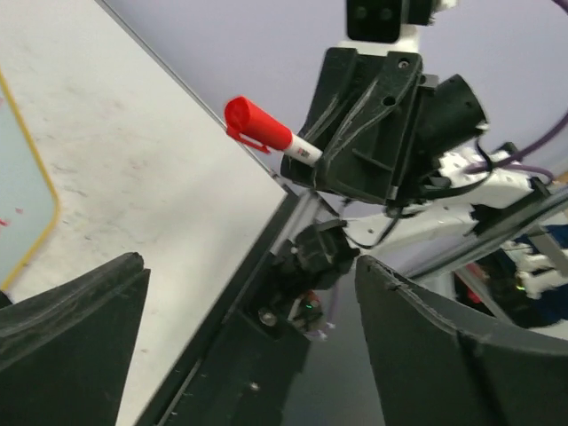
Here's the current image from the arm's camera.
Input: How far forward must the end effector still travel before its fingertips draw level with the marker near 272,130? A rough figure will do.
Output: roughly 3 centimetres
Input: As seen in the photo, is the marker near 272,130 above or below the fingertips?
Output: above
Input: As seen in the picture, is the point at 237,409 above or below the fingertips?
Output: below
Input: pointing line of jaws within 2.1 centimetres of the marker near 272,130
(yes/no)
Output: no
